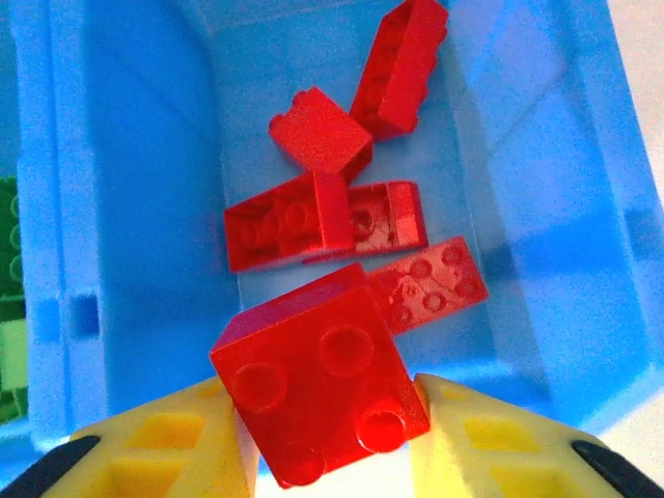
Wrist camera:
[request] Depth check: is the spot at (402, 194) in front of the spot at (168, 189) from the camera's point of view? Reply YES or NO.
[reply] NO.
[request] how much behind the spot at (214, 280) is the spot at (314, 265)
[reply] 30 millimetres.
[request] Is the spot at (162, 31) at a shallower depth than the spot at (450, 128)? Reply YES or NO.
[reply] YES.
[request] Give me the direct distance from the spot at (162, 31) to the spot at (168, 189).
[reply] 68 millimetres.
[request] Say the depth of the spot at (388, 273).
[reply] 187 millimetres.
